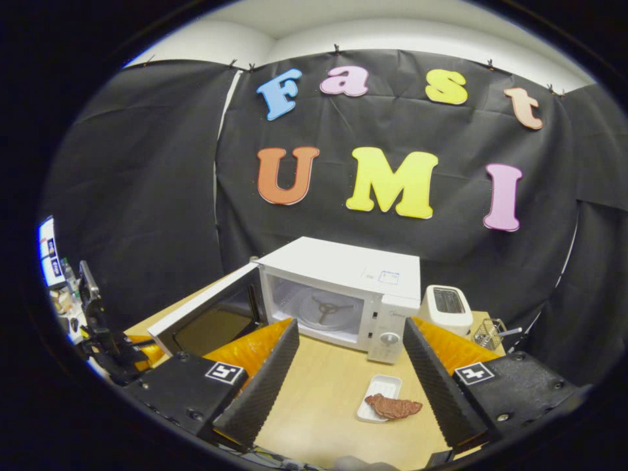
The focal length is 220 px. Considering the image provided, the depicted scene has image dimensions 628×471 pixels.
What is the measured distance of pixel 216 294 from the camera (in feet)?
1.309

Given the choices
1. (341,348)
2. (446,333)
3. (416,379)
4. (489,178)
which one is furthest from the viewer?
(489,178)

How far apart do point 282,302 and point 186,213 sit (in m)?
0.689

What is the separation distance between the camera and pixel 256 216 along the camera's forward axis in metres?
1.048

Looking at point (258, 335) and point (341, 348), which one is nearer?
point (258, 335)

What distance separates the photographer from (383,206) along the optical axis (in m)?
0.816

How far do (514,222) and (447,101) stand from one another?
0.667 metres

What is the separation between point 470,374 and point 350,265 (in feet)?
1.562

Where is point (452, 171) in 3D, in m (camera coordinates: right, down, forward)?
(0.543, -0.301, 0.661)

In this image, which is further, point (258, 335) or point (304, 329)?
point (304, 329)

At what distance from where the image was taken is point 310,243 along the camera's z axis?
2.321 feet

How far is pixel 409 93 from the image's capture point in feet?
2.160

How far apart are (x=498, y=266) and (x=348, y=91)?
3.631 feet

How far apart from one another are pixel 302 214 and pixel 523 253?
1015 mm

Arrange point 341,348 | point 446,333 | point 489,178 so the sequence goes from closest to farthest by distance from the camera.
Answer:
point 446,333
point 341,348
point 489,178

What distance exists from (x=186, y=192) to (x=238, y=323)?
29.64 inches

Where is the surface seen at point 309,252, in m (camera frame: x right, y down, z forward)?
(-0.013, 0.059, 0.620)

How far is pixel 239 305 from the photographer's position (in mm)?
469

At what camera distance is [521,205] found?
0.506 metres

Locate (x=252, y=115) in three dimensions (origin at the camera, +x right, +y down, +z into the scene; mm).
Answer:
(-381, -767, 962)

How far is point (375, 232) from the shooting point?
84.8 cm

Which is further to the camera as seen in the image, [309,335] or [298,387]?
[309,335]

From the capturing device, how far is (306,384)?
372 mm
